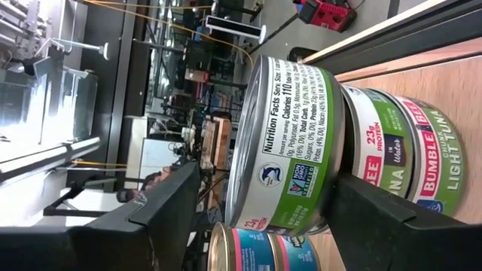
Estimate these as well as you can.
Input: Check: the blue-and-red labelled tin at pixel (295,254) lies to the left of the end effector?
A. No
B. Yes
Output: A
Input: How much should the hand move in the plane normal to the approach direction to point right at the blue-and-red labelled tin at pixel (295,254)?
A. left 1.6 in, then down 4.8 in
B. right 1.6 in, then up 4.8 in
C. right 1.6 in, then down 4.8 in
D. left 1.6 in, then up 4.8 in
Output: C
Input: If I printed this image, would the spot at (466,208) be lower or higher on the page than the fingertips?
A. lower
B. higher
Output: A
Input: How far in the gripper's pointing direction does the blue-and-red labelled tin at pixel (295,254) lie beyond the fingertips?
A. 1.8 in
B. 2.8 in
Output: B
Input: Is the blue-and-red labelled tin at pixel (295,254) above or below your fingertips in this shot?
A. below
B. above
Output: A
